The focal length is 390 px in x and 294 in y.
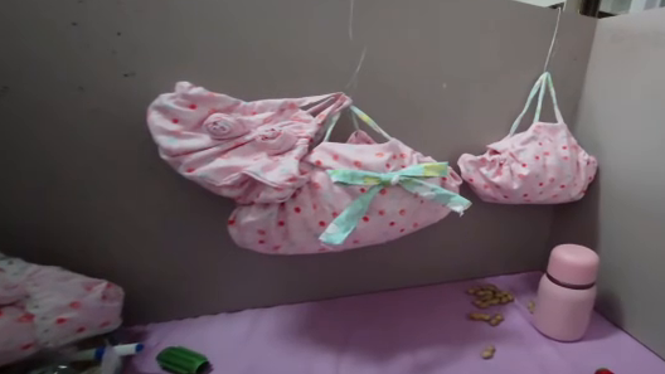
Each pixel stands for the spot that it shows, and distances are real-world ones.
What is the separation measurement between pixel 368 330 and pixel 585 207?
40.4 centimetres

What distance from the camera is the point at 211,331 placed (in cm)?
61.4

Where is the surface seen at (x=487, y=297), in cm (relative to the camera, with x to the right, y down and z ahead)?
(24.6, 24.0, 62.4)

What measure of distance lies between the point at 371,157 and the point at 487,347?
36.9 cm

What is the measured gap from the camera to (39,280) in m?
0.537

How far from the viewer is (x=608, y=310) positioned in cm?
54.1

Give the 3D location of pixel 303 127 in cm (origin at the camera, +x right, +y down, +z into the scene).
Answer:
(-3.0, -8.8, 46.7)

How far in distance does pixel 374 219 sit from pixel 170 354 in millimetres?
309

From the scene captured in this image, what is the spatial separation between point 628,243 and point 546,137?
0.863 ft

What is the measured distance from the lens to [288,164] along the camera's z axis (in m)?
0.426

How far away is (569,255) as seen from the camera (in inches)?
19.05

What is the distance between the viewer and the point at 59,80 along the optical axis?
1.694 feet

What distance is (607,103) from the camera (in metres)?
0.484

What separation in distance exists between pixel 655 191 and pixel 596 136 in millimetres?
142

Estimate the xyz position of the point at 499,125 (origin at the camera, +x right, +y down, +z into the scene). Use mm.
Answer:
(249, -125, 558)

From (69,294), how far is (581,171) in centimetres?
62.5

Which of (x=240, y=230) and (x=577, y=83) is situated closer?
(x=240, y=230)

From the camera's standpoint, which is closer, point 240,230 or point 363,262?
point 240,230

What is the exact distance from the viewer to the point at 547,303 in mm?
509

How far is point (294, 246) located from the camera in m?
0.474
